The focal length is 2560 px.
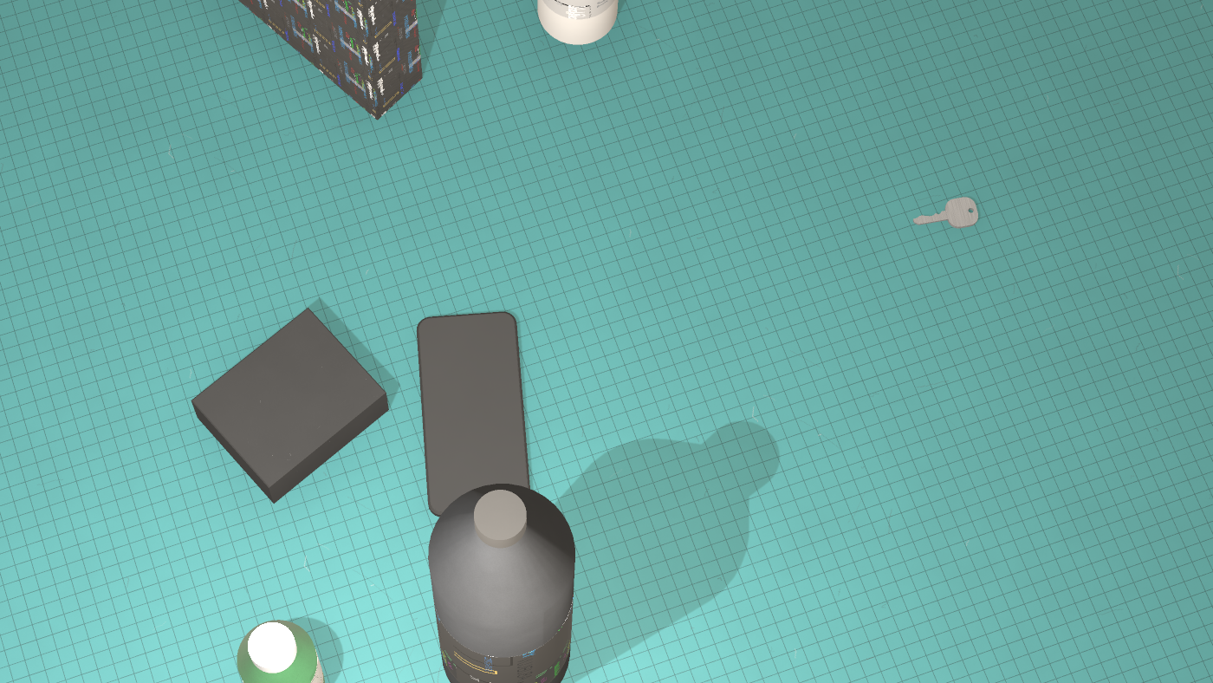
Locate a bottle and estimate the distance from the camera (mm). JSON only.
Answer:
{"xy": [502, 587], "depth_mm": 1492}

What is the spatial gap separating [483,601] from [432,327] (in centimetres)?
36.2

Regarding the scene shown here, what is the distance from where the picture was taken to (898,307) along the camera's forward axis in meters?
1.844

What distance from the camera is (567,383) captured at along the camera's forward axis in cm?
181.7

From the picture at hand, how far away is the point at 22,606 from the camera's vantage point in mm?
1748

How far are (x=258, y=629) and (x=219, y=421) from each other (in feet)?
0.608

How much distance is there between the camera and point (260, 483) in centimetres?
176.2

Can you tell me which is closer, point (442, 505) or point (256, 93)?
point (442, 505)

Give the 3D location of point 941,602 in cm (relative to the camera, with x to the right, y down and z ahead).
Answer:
(23.1, 18.0, 176.6)

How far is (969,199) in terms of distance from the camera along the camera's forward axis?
187.3 centimetres

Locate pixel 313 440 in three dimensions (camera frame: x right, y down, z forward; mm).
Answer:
(-201, 68, 1756)

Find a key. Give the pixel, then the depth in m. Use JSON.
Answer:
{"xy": [954, 214], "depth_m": 1.868}

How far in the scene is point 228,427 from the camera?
5.768ft

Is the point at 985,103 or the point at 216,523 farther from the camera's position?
the point at 985,103

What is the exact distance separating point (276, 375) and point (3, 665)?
0.881ft

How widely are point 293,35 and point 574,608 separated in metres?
0.475

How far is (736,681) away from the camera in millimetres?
1742

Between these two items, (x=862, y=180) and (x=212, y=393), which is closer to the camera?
(x=212, y=393)

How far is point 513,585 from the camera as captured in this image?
1492 mm
